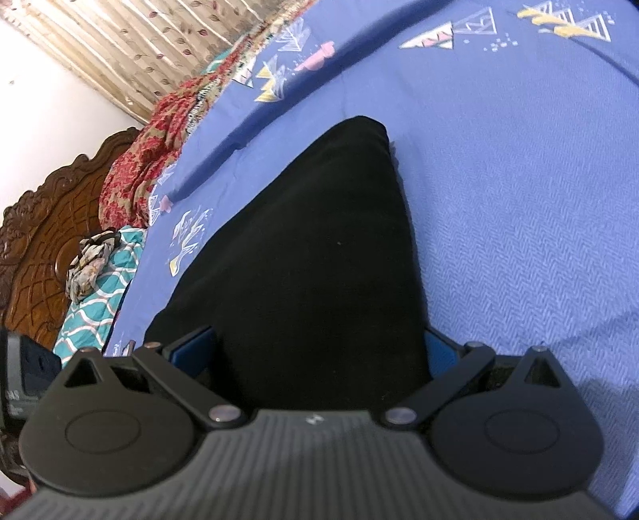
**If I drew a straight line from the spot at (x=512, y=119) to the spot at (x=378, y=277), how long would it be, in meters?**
Approx. 0.136 m.

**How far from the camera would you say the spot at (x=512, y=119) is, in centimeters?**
Approx. 14.1 cm.

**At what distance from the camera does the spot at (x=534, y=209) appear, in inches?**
Approx. 4.4 in.

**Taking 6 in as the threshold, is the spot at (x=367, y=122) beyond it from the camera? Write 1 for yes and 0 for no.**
1

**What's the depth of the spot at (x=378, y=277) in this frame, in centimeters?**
Approx. 12.6 cm.

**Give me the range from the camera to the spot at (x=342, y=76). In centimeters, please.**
Approx. 40.1 cm.

